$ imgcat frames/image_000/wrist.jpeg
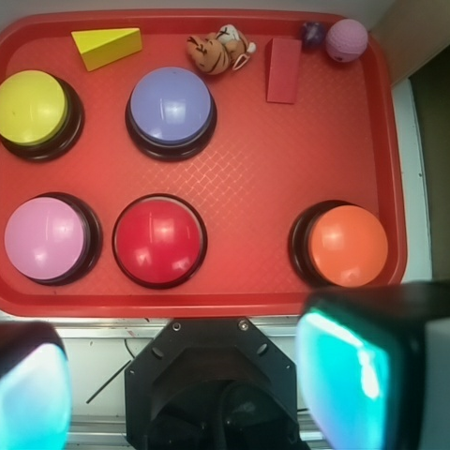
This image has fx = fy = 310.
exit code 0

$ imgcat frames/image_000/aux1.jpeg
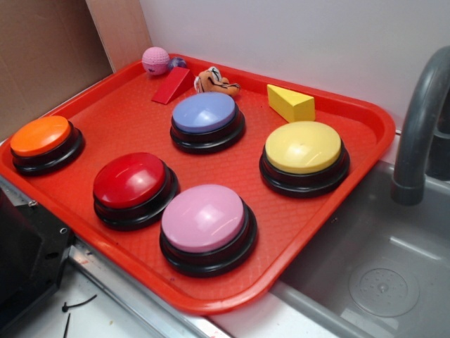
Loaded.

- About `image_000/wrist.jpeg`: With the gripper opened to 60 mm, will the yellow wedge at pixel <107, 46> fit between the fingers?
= yep
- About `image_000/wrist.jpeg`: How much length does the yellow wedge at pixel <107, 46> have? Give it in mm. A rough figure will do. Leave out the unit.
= 60
